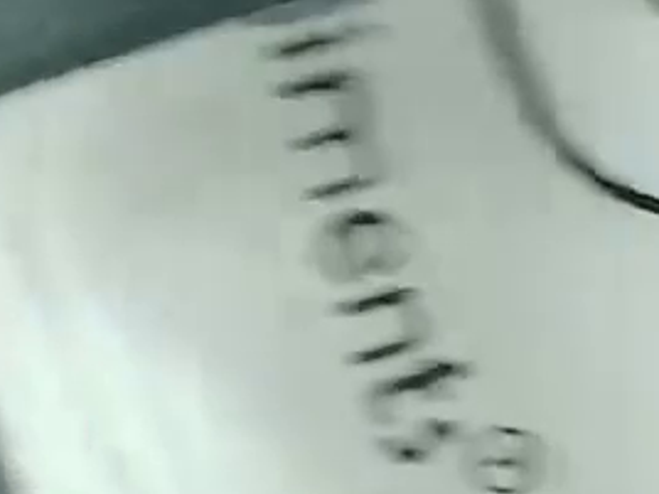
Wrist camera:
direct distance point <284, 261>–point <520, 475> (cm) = 5.7
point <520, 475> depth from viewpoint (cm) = 20.3
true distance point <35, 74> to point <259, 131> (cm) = 3.9
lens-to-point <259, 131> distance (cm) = 19.3
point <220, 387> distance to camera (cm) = 19.6
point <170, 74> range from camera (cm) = 19.1
